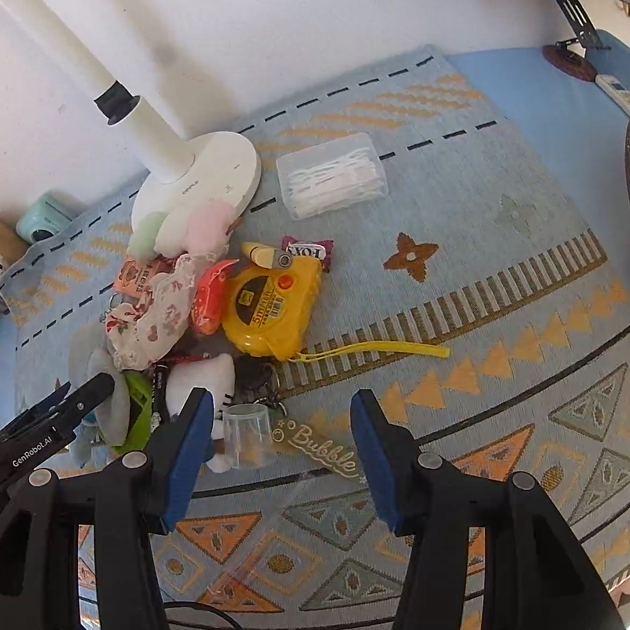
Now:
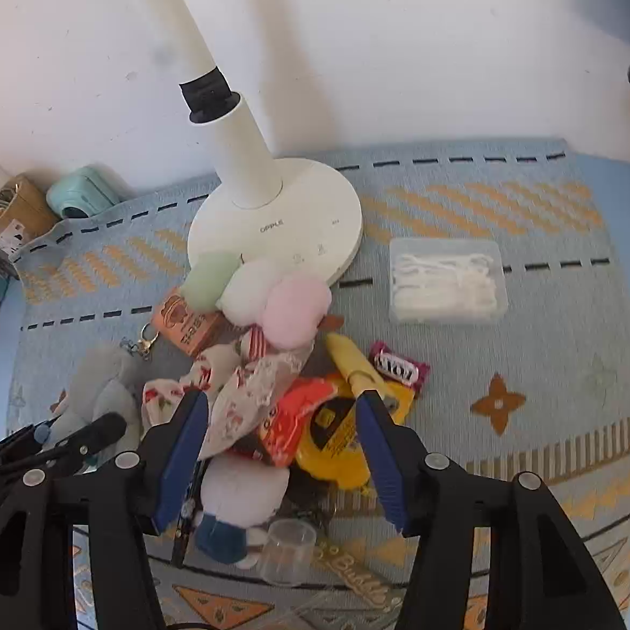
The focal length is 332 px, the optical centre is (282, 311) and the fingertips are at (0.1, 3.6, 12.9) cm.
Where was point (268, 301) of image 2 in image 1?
[188, 228]
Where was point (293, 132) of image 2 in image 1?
[197, 117]
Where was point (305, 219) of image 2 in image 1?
[214, 173]
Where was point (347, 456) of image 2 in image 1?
[272, 322]
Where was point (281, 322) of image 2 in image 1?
[199, 237]
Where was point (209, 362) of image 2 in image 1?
[151, 285]
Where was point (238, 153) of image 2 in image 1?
[152, 142]
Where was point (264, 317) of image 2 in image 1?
[187, 241]
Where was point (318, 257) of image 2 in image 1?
[226, 194]
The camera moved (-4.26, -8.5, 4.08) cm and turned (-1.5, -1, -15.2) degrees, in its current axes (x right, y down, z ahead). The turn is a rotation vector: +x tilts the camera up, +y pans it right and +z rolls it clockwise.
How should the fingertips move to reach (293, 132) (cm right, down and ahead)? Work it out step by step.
In image 1: (197, 117)
Lens distortion: too large to triangulate
Depth by eye: about 29.1 cm
Right of the camera: about 1.1 cm
Down from the camera: about -17.6 cm
Offset = (right, down, depth) - fingertips = (1.1, -17.6, 29.1) - (0.1, 3.6, 12.9) = (1.0, -21.2, 16.2) cm
Between the fingers? no
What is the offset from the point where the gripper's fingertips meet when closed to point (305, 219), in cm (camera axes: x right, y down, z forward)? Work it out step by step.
In image 1: (214, 173)
Lens distortion: too large to triangulate
Depth by eye: about 26.9 cm
Right of the camera: about 1.9 cm
Down from the camera: about -7.7 cm
Offset = (right, down, depth) - fingertips = (1.9, -7.7, 26.9) - (0.1, 3.6, 12.9) = (1.8, -11.3, 14.0) cm
Between the fingers? no
